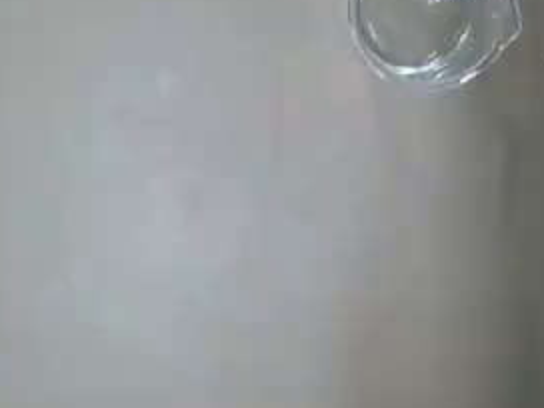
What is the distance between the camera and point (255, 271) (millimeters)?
602 millimeters or so.

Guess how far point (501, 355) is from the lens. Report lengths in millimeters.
Looks like 604 millimeters.

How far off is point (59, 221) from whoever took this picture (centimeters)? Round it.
The depth is 60 centimeters.

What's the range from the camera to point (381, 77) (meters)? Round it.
0.56 meters from the camera.

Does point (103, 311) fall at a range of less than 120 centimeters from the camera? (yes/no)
Yes.

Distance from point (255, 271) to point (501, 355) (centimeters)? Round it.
It comes to 20 centimeters.

